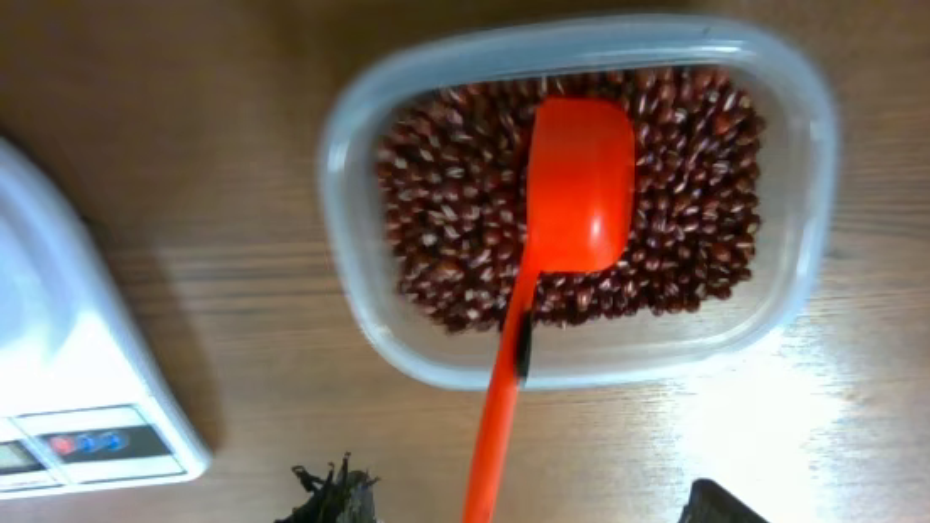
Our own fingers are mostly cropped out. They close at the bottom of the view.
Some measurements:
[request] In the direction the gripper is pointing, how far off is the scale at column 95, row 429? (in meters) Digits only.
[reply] 0.157
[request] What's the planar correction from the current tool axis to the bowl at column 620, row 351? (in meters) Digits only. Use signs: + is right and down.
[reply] [0.031, 0.032]
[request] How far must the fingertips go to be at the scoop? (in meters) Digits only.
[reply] 0.103
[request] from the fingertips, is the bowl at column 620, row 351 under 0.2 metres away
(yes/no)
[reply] yes
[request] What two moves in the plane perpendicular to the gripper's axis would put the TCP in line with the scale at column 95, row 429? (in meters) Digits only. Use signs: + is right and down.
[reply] [-0.232, 0.107]
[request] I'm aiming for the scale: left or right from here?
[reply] left
